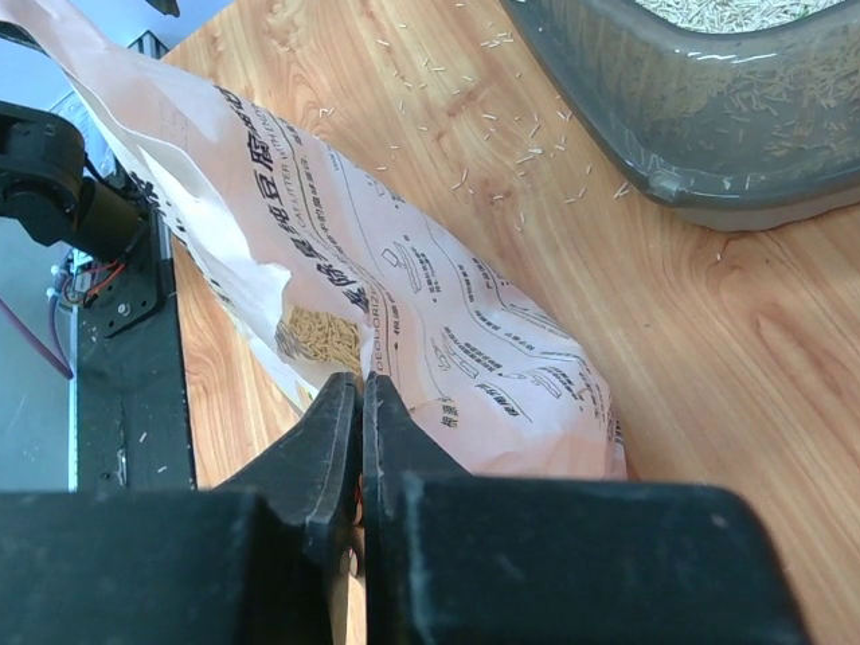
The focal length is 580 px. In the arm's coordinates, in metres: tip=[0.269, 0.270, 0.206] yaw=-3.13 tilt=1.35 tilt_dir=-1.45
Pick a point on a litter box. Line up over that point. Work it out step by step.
Litter box: at (759, 126)
Going straight down, the gripper lands at: (512, 493)
Error right in the picture: about 0.131 m
Error up in the picture: about 0.112 m
Picture right, in the arm's axes = (cos(yaw), sin(yaw)) = (cos(-3.13), sin(-3.13)) = (-1.000, -0.012)
Picture up, in the arm's axes = (-sin(yaw), cos(yaw)) = (0.012, -1.000)
Move = error right * picture right + error up * picture up = 0.131 * (-1.000, -0.012) + 0.112 * (0.012, -1.000) = (-0.130, -0.114) m
Goal = tip + move = (0.269, 0.270) + (-0.130, -0.114) = (0.139, 0.156) m
Length of the move = sqrt((-0.130)^2 + (-0.114)^2) = 0.173 m
Already lined up (within 0.02 m)? 0.173 >= 0.02, so no
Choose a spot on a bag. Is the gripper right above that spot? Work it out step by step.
Bag: at (352, 289)
Going straight down, the gripper lands at: (512, 493)
Error right in the picture: about -0.002 m
Error up in the picture: about 0.035 m
Picture right, in the arm's axes = (cos(yaw), sin(yaw)) = (cos(-3.13), sin(-3.13)) = (-1.000, -0.012)
Picture up, in the arm's axes = (-sin(yaw), cos(yaw)) = (0.012, -1.000)
Move = error right * picture right + error up * picture up = -0.002 * (-1.000, -0.012) + 0.035 * (0.012, -1.000) = (0.002, -0.035) m
Goal = tip + move = (0.269, 0.270) + (0.002, -0.035) = (0.271, 0.235) m
Length of the move = sqrt(0.002^2 + (-0.035)^2) = 0.035 m
Lined up (within 0.02 m)? 0.035 >= 0.02, so no
